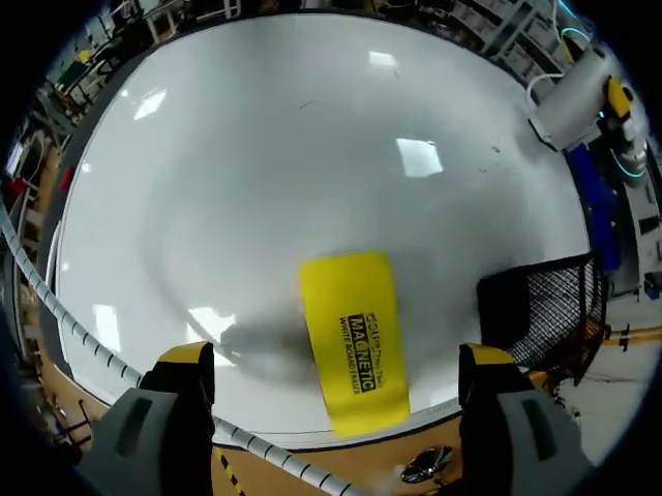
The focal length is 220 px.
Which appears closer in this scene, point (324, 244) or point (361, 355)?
point (361, 355)

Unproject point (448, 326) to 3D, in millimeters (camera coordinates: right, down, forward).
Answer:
(84, 55, 142)

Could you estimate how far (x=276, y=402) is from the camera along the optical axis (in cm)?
11.8

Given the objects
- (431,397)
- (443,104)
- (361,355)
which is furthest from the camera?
(443,104)

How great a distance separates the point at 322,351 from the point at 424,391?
0.310 ft

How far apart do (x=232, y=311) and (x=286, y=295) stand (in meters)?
0.04

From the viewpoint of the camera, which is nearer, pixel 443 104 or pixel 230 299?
pixel 230 299

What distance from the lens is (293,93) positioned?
0.530 ft

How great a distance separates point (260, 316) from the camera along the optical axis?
5.03 inches

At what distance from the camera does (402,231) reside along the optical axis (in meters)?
0.15

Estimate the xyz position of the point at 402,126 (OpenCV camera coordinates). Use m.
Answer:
(0.060, -0.115, 0.168)

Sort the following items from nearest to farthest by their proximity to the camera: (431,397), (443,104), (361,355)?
(361,355), (431,397), (443,104)

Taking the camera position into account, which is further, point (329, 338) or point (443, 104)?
point (443, 104)

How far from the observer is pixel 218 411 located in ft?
0.36

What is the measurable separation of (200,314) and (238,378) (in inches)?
1.98

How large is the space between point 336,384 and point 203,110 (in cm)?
25.2

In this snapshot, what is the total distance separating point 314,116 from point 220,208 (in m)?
0.11

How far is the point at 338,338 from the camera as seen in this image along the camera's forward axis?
0.354 ft

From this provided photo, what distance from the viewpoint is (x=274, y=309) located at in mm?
130

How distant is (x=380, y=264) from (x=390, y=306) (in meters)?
0.02

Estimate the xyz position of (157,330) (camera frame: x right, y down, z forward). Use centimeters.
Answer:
(-13.3, 5.7, 11.4)

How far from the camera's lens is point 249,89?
0.519 feet

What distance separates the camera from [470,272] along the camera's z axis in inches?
5.97
